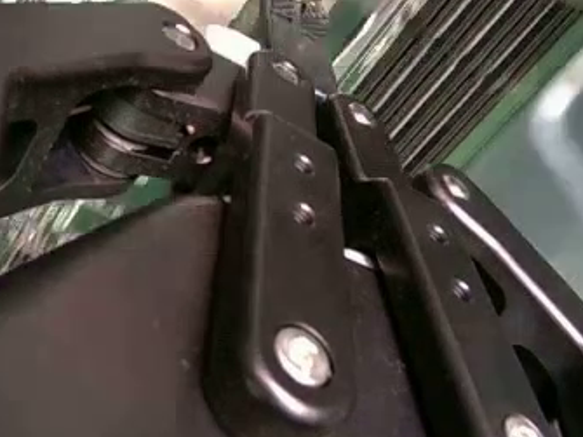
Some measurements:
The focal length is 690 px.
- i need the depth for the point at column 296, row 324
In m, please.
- Around 0.072 metres
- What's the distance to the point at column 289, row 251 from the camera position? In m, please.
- Around 0.081 metres
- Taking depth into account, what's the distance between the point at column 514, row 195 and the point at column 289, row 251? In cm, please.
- Around 14.0 centimetres
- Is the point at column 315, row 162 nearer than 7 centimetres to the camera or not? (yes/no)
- No
